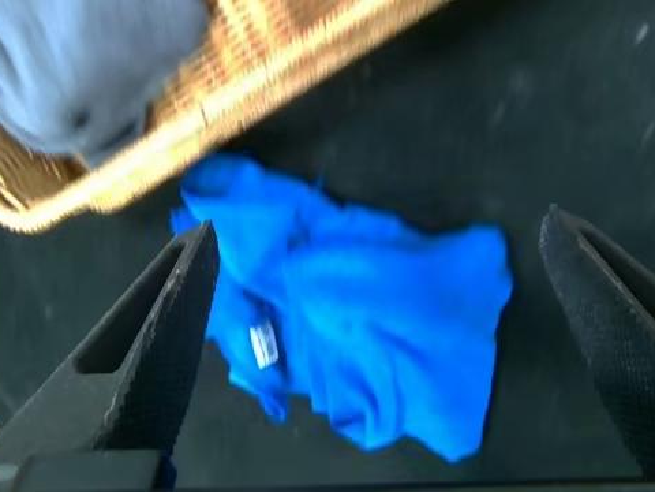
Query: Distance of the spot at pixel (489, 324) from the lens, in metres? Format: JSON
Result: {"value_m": 0.245}
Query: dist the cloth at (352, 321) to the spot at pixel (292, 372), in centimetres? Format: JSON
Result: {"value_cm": 6.2}
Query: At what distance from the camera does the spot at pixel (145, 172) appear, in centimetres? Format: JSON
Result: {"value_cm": 25.3}
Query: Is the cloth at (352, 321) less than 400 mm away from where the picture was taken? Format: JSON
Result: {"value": true}
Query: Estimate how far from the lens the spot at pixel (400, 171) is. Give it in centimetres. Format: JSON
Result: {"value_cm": 26.0}
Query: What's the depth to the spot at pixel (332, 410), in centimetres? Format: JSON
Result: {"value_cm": 27.8}
